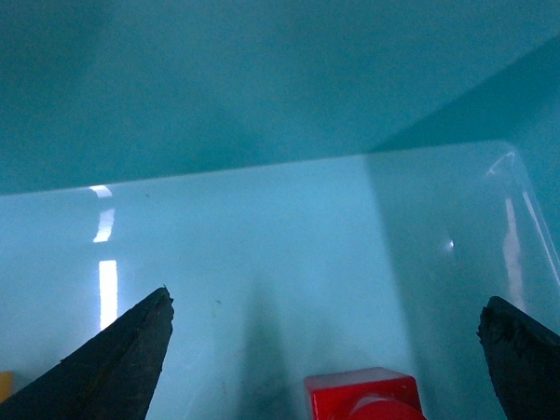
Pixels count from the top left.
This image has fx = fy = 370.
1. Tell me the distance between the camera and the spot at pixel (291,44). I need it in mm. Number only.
108
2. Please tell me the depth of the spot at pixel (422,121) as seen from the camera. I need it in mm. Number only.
152
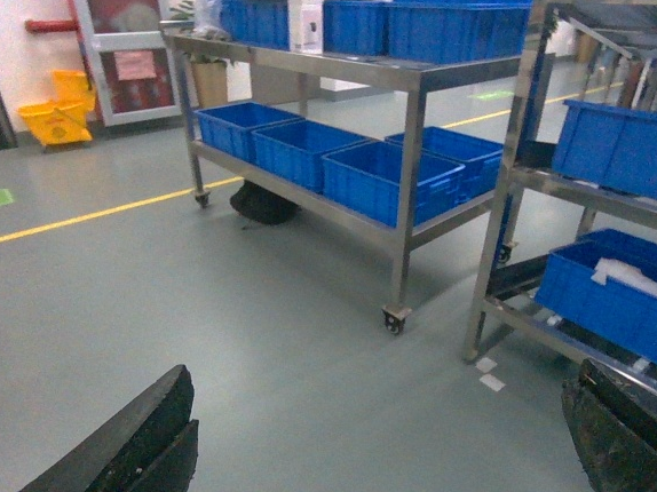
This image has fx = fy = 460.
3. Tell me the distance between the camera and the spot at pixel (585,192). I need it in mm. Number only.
1056
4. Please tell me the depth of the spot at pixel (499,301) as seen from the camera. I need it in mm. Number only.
1360
